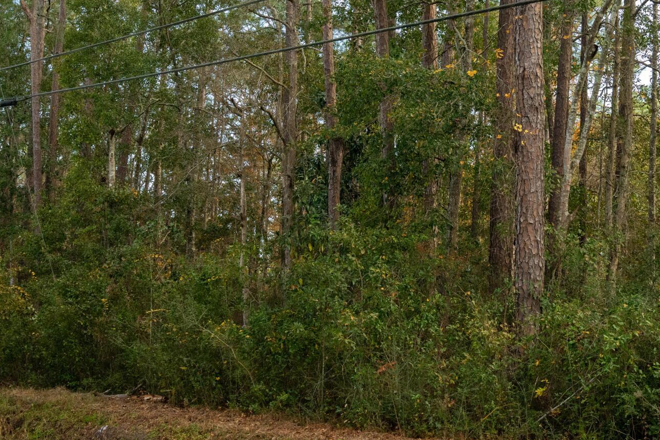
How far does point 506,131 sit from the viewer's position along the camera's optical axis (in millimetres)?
14621

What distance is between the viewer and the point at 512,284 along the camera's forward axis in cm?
1328

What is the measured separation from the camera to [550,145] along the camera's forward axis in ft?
79.1

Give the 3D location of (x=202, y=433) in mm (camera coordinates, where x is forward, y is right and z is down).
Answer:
(13640, -1862, 3191)

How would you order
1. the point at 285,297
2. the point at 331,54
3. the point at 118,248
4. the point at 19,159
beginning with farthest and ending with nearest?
the point at 19,159
the point at 331,54
the point at 118,248
the point at 285,297

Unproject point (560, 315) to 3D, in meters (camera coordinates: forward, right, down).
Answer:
(11.45, 3.07, 1.27)

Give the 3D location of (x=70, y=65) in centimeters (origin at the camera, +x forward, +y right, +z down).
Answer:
(3192, -883, -538)

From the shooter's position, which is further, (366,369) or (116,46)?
(116,46)

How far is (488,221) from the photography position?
70.6 feet

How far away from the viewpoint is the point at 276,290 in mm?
17124

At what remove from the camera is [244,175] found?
36571mm

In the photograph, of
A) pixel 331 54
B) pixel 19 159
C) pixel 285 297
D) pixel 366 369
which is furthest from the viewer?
pixel 19 159

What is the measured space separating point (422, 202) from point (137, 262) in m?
7.13

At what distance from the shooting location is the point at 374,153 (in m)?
22.5

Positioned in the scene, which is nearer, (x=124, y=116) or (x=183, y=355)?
(x=183, y=355)

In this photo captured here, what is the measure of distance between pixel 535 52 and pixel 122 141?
22476 mm

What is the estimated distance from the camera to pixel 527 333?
12262 mm

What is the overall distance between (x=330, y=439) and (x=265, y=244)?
10312 mm

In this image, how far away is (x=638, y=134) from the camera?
1518 inches

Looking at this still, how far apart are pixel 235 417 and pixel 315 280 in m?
2.57

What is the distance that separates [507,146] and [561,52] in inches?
324

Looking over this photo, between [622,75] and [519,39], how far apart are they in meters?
17.0

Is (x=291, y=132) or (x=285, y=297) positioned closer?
(x=285, y=297)
